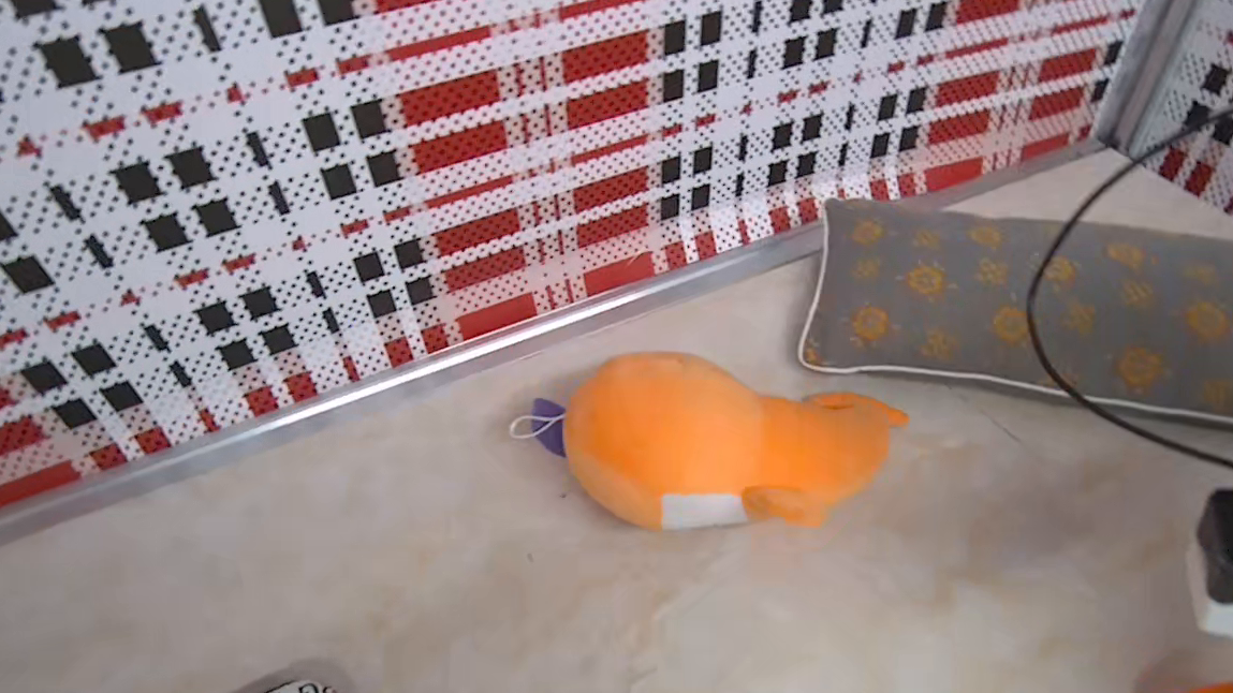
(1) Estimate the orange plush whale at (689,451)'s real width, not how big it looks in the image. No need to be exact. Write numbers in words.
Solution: eight centimetres
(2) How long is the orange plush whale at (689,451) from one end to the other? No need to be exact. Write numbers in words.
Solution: eighteen centimetres
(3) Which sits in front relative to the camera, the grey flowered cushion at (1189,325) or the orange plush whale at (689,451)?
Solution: the orange plush whale
